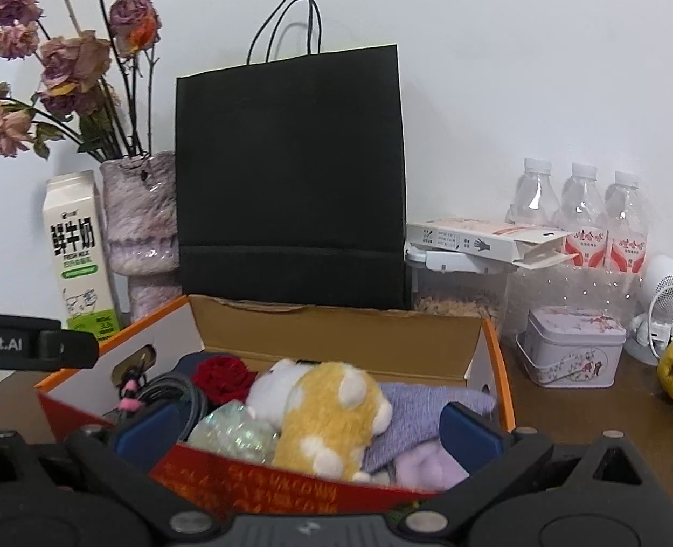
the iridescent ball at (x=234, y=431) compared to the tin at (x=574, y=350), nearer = the iridescent ball
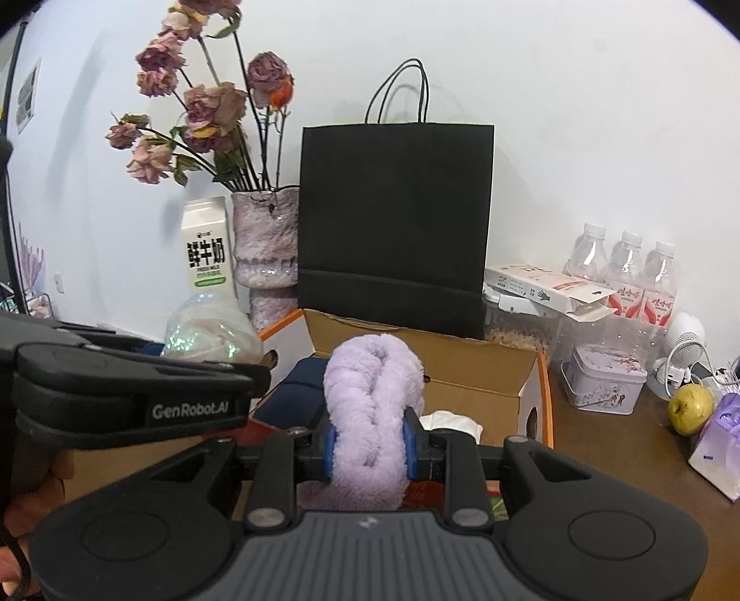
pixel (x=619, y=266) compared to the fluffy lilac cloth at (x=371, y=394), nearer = the fluffy lilac cloth at (x=371, y=394)
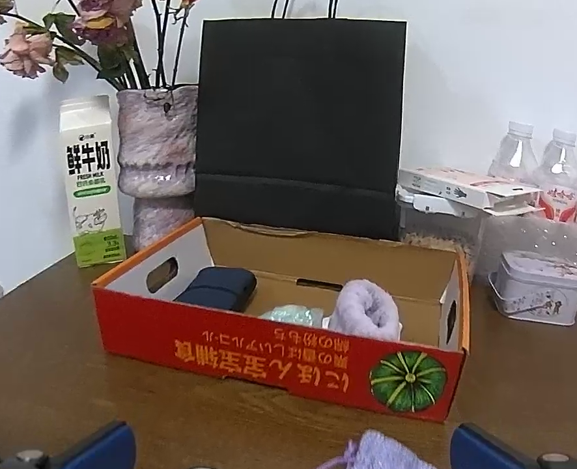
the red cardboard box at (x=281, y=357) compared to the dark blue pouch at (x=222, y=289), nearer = the red cardboard box
